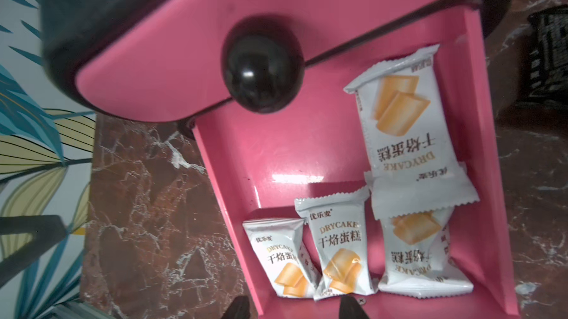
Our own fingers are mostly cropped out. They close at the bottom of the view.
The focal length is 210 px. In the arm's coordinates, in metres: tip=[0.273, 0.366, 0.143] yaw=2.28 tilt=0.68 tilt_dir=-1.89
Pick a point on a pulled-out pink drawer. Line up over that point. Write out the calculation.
Pulled-out pink drawer: pixel (274, 155)
Going straight down, the gripper lands at: (329, 269)
Gap right in the picture ≈ -0.045 m
Gap up in the picture ≈ 0.082 m
Picture right, in the arm's axes = (cos(yaw), sin(yaw)) = (cos(2.28), sin(2.28)) = (-0.651, 0.759)
Picture up, in the arm's axes = (-sin(yaw), cos(yaw)) = (-0.759, -0.651)
Move = gap right · picture right + gap up · picture up = -0.045 · (-0.651, 0.759) + 0.082 · (-0.759, -0.651) = (-0.033, -0.088) m
New position = tip + move = (0.273, 0.366) + (-0.033, -0.088) = (0.240, 0.278) m
Distance to move = √((-0.033)² + (-0.088)²) = 0.094 m
Lined up before moving (within 0.02 m)? 0.094 ≥ 0.02, so no
